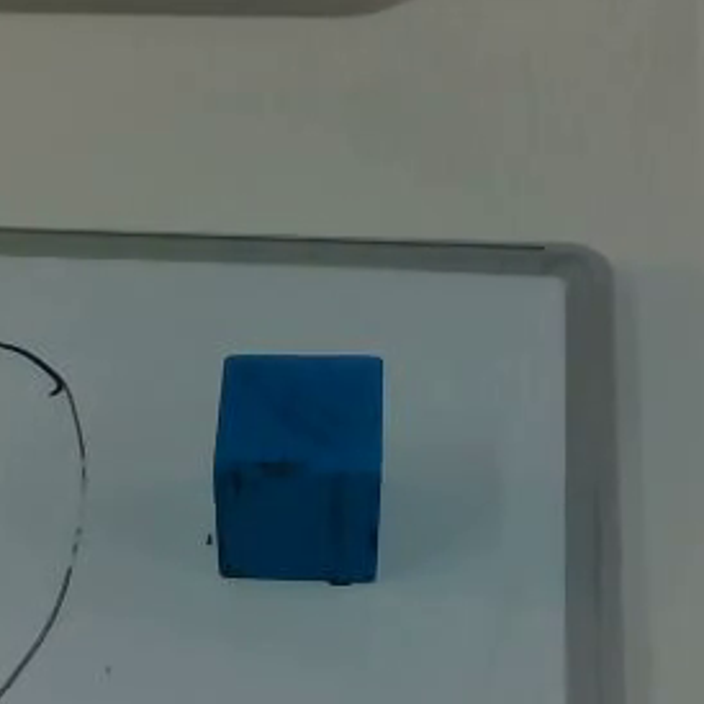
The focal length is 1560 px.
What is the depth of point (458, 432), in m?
0.511
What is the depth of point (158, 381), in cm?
53.7
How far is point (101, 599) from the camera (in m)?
0.476
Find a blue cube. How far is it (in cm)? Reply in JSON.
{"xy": [299, 432], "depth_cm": 44.4}
